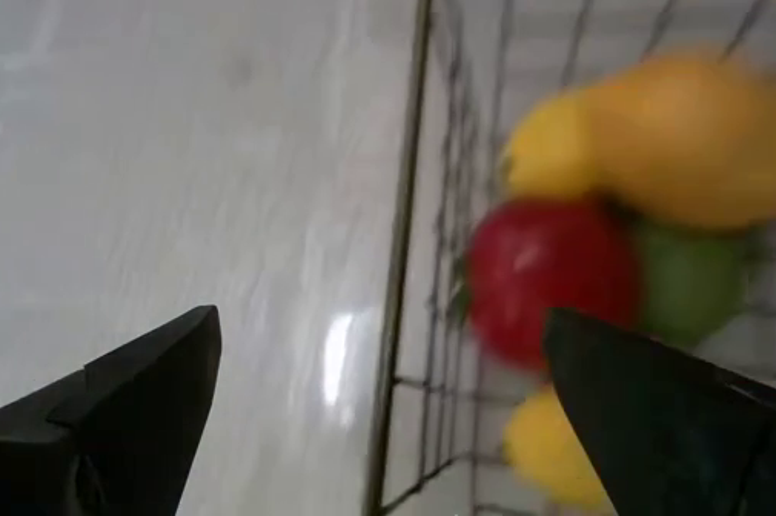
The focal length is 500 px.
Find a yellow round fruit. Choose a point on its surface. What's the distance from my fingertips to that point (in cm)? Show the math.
Where the fingertips would meet: at (381, 331), depth ≈ 11.0 cm
Yellow round fruit: at (547, 165), depth ≈ 17.8 cm
Forward = object depth - fingertip depth = 17.8 - 11.0 = 6.8 cm
Right of the fingertips ≈ 6.6 cm
Down from the fingertips ≈ -4.7 cm
Straight-line distance = √(forward² + right² + down²) = √(6.8² + 6.6² + (-4.7)²) = 10.6 cm
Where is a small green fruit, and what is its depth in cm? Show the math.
Position in the image: (693, 261)
Opposite edges: (642, 281), (743, 295)
Apparent size = √((743 - 642)² + (295 - 281)²) = 102 px
Real size ≈ 3.4 cm
Distance = focal length · real size / apparent size = 500 · 3.4 / 102 = 16.7 cm
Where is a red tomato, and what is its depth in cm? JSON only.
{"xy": [550, 254], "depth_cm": 16.1}
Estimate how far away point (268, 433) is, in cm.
23.8
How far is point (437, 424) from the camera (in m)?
0.22
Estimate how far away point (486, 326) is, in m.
0.17
